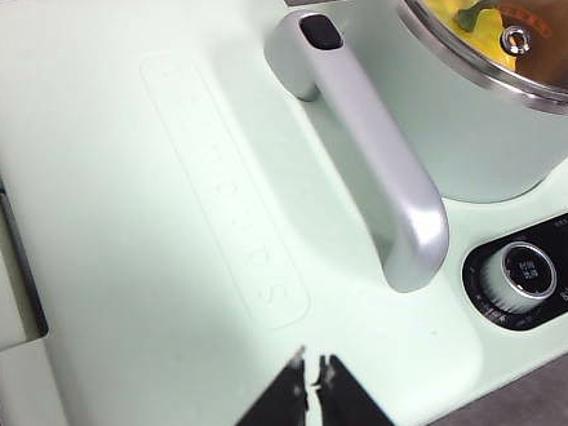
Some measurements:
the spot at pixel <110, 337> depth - 22 cm.
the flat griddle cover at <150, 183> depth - 26 cm.
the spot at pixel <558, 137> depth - 29 cm.
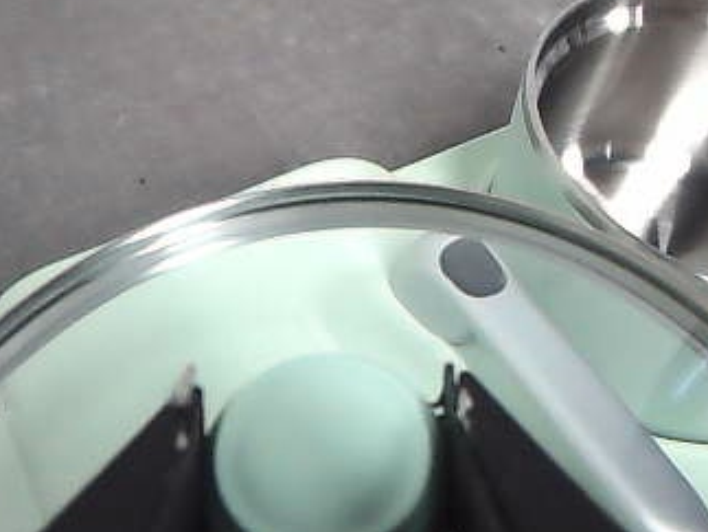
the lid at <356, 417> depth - 12 cm.
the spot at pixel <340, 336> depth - 34 cm.
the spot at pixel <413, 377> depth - 33 cm.
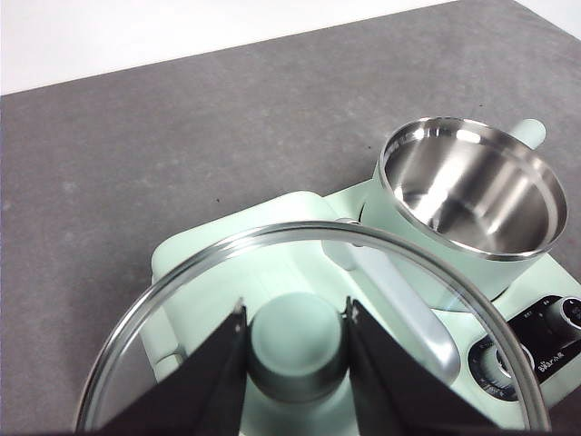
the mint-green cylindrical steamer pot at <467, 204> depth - 42 cm.
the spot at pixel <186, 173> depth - 50 cm.
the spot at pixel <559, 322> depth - 35 cm.
